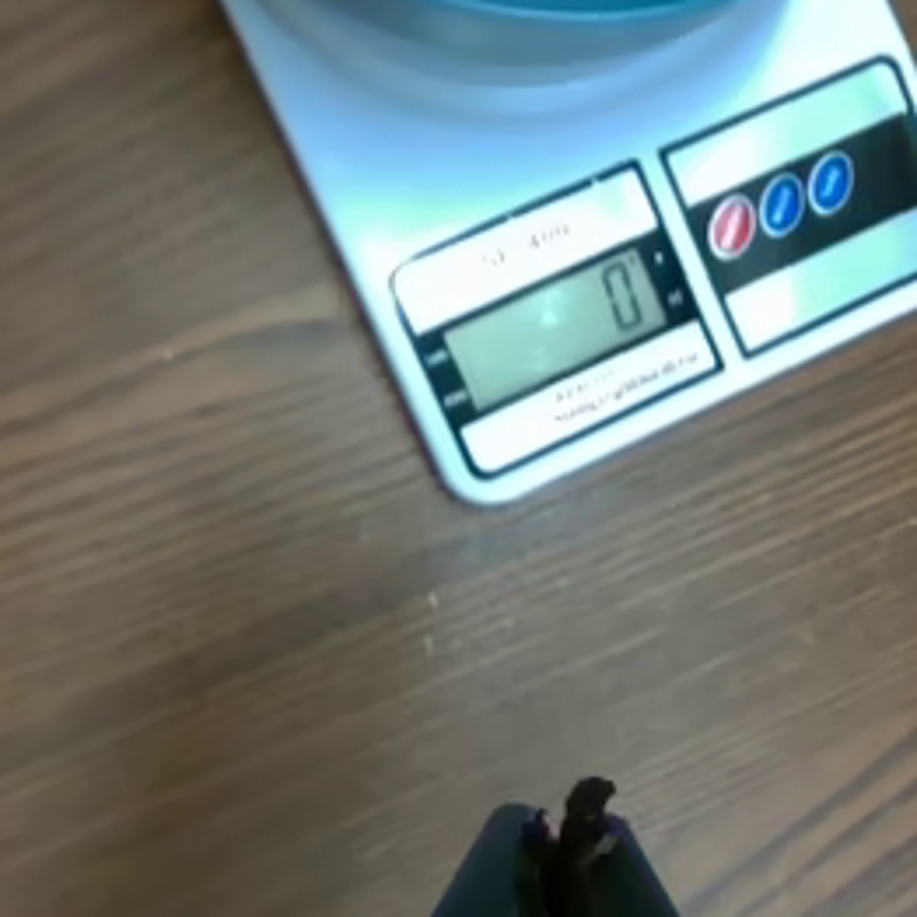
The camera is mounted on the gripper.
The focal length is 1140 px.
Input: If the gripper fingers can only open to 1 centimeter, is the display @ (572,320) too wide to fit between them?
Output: Yes.
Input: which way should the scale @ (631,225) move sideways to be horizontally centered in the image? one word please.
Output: Left.
